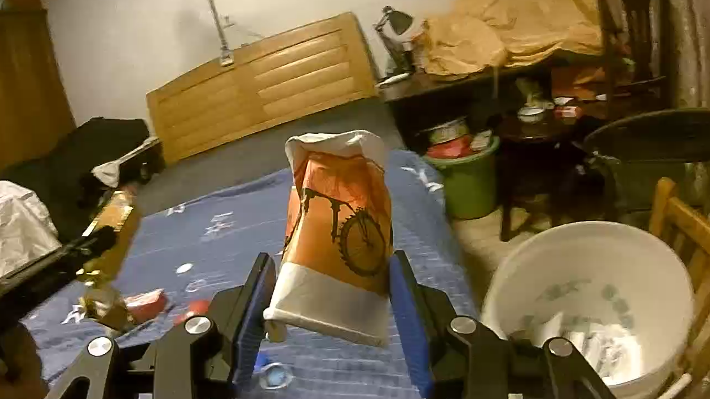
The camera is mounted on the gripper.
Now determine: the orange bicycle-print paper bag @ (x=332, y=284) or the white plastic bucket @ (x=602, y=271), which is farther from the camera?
the white plastic bucket

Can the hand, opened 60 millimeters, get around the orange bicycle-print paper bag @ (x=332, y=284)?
yes

